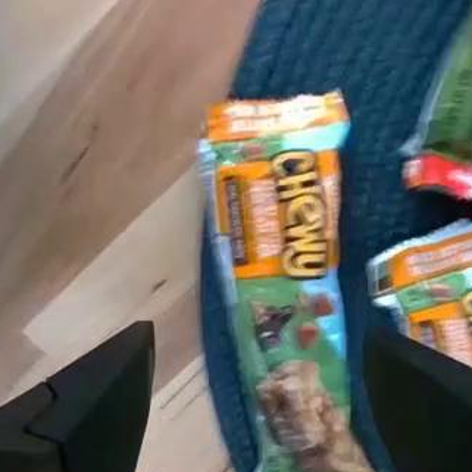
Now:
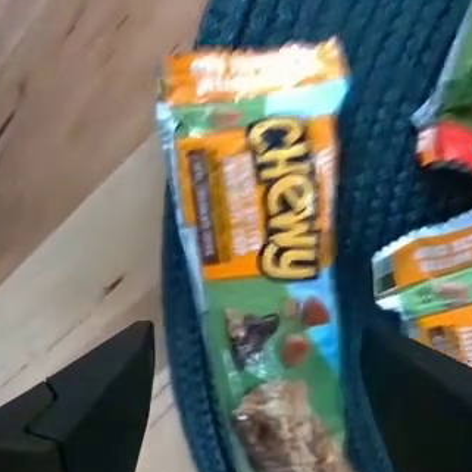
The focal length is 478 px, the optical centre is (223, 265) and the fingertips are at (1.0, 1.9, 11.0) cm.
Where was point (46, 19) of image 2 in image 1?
[114, 77]
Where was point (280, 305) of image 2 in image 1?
[295, 298]
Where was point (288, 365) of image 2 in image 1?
[302, 347]
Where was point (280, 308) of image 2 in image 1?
[295, 300]
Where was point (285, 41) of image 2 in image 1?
[299, 92]
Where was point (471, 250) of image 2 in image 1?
[453, 257]
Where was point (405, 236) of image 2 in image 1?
[399, 244]
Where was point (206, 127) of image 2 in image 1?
[238, 157]
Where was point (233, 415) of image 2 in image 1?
[257, 390]
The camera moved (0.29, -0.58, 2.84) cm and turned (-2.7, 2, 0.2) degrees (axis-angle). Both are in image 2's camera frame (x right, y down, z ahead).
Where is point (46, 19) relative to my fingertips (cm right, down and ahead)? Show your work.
Match in image 1: (114, 77)
Lens distortion: small
With the camera's turn undone = (114, 77) rotated by (2.7, -2, -0.2) degrees = (93, 49)
Disparity in x = 93 - 46 = 47 px
Pixels from centre = 93 - 223 = -130 px
Depth = (focal length * move right - pixels from centre * move ahead) / disparity = (478 * 0.29 - (-130) * 2.84) / 47 = (138.62 - (-369.2)) / 47 = 507.82 / 47 = 10.8 cm
Right of the camera = (x - centre x) * depth / focal length = (46 - 223) * 10.8 / 478 = -4.0 cm
Down from the camera = (y - centre y) * depth / focal length = (19 - 265) * 10.8 / 478 = -5.6 cm
From the fingertips = (right, down, depth) - fingertips = (-4.0, -5.6, 10.8) - (1.0, 1.9, 11.0) = (-5.0, -7.5, -0.2) cm
If I closed now, would that point be between the fingertips? no
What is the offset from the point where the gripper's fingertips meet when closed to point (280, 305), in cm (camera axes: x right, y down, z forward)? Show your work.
Match in image 1: (295, 298)
Lens distortion: small
With the camera's turn undone = (295, 298) rotated by (2.7, -2, -0.2) degrees = (278, 275)
Disparity in y = 275 - 305 = -30 px
Pixels from centre = 275 - 265 = 10 px
Depth = (focal length * move down - pixels from centre * move ahead) / disparity = (478 * (-0.58) - 10 * 2.84) / (-30) = (-277.24 - 28.4) / (-30) = -305.64 / (-30) = 10.2 cm
Right of the camera = (x - centre x) * depth / focal length = (280 - 223) * 10.2 / 478 = 1.2 cm
Down from the camera = (y - centre y) * depth / focal length = (305 - 265) * 10.2 / 478 = 0.9 cm
From the fingertips = (right, down, depth) - fingertips = (1.2, 0.9, 10.2) - (1.0, 1.9, 11.0) = (0.2, -1.0, -0.8) cm
If I closed now, would that point be between the fingertips? maybe
